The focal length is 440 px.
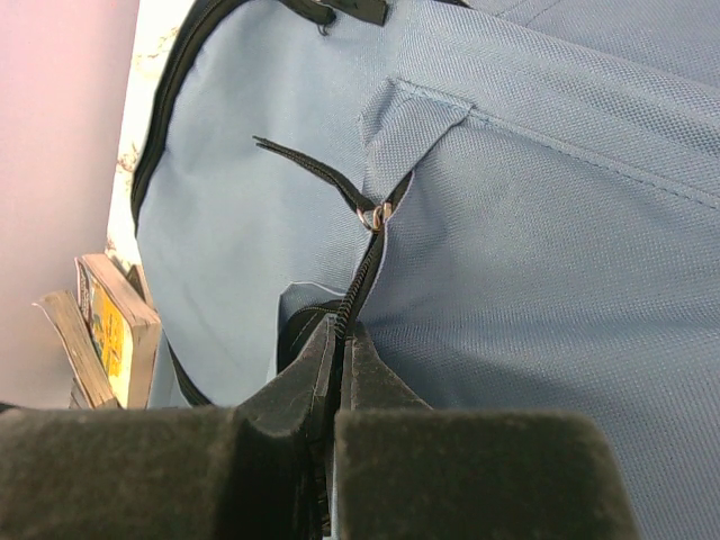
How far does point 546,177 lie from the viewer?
0.471ft

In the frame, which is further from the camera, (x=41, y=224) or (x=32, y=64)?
(x=41, y=224)

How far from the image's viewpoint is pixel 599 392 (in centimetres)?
13.4

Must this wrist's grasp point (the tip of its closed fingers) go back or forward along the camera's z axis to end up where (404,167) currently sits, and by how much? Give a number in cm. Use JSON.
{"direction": "forward", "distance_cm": 2.2}

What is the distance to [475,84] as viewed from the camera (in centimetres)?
15.8

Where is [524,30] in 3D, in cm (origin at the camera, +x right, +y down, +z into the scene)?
(5.4, -8.2, 14.7)

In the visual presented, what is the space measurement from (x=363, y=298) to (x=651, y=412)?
9.3 centimetres

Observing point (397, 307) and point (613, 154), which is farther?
point (397, 307)

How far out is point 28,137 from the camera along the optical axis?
0.567 m

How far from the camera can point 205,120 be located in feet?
0.901

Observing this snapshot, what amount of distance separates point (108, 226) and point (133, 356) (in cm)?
23.6

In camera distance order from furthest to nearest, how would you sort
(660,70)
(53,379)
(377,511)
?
(53,379)
(660,70)
(377,511)

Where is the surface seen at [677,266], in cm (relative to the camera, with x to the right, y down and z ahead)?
(9.0, -0.2, 12.5)

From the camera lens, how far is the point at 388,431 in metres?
0.032

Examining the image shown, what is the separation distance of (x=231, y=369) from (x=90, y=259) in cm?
42.2

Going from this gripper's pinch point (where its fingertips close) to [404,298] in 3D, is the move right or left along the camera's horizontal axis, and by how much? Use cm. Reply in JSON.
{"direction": "right", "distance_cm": 2.2}

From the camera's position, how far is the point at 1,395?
67.4cm

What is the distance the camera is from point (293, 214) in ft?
0.816

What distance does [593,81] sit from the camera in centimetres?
13.4

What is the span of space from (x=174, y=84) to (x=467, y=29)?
194 mm

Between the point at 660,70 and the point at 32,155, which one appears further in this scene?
the point at 32,155

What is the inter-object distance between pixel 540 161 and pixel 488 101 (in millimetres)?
30

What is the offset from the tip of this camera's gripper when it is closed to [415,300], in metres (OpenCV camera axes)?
(0.026, -0.009, 0.023)

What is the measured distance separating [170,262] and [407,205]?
0.221 meters

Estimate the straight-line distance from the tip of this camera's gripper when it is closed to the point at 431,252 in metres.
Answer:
0.046

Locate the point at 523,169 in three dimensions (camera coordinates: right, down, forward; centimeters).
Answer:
(5.4, -3.5, 14.7)

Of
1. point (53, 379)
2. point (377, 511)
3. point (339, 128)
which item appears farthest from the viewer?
point (53, 379)
